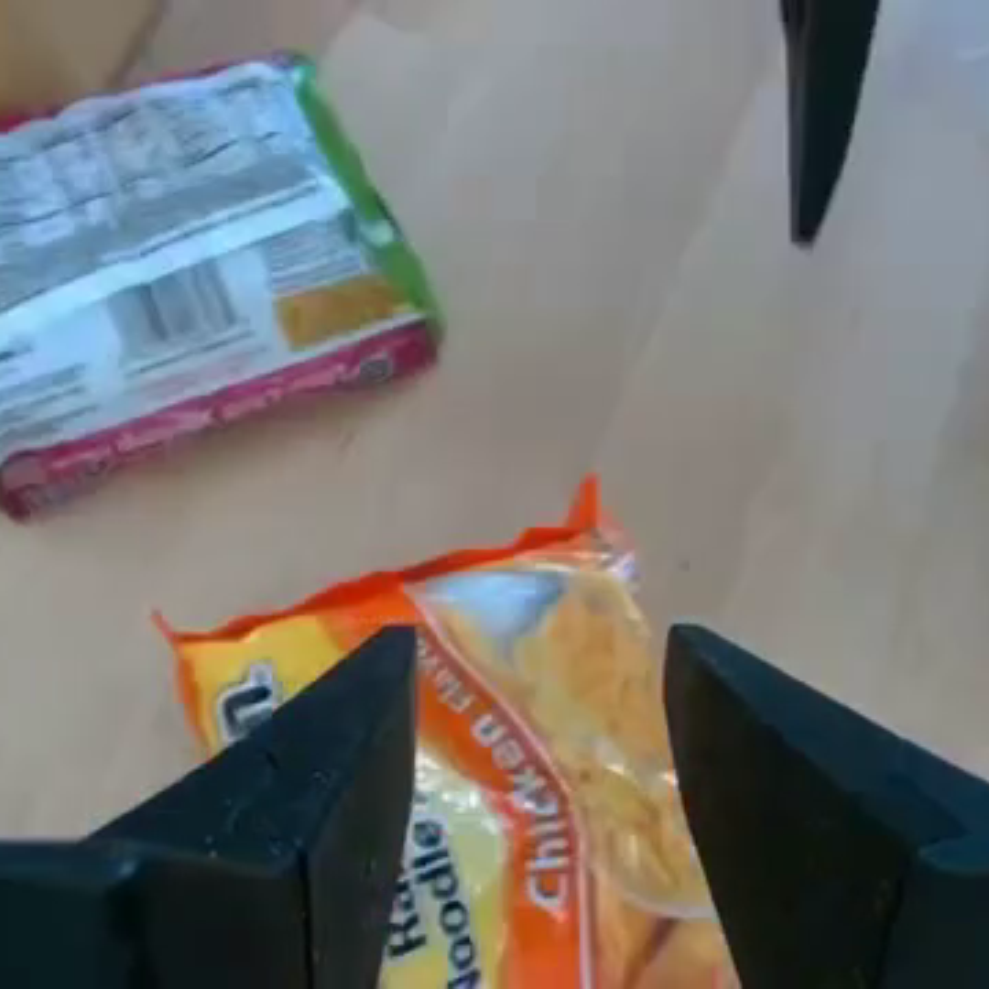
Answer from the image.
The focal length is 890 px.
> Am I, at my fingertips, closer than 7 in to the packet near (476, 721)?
yes
